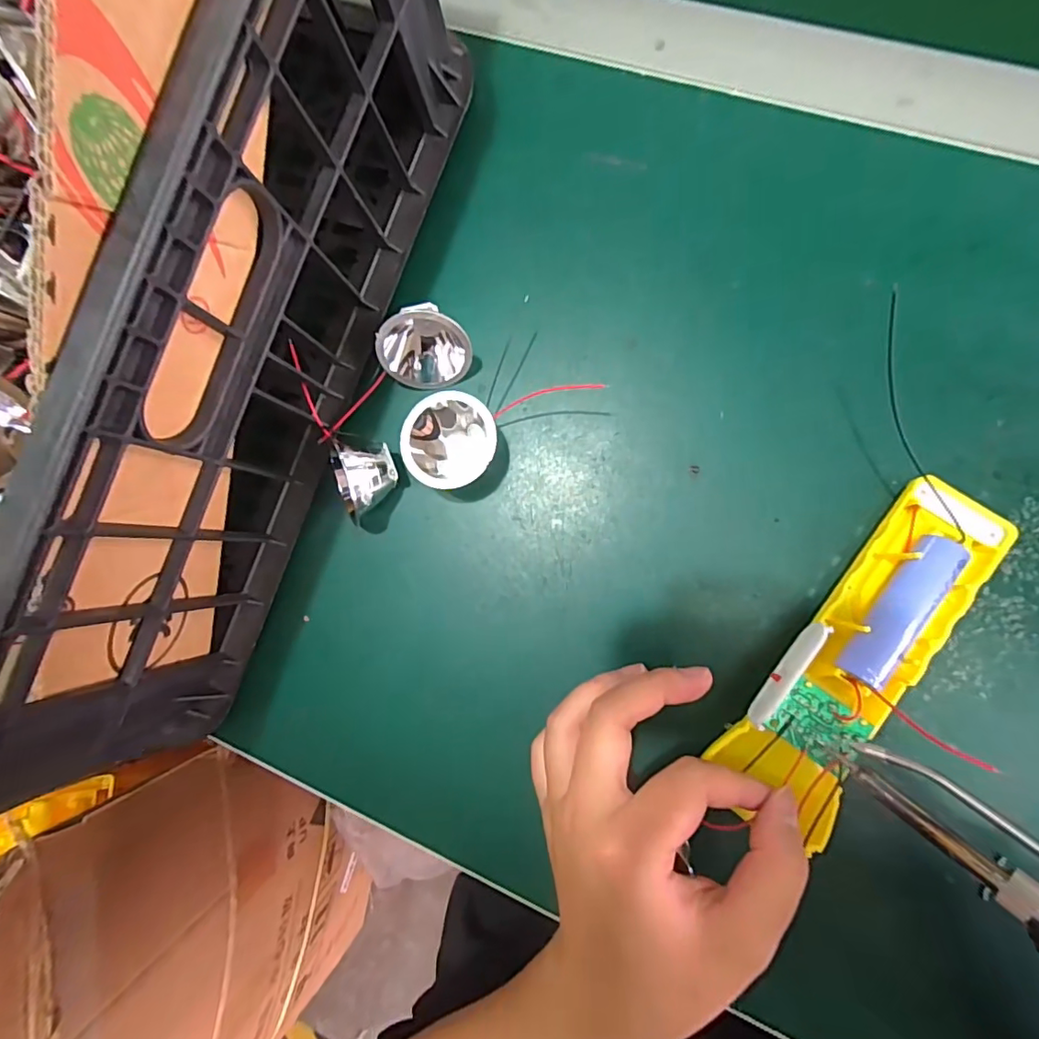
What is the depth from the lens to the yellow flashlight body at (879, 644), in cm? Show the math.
Edges: (957, 491), (774, 787)
True size across the view ≈ 14.2 cm
Apparent size = sqrt((957 - 774)^2 + (787 - 491)^2) = 348 px
Focal length ≈ 530 px
Distance = focal length * true size / apparent size = 530 * 14.2 / 348 = 21.6 cm
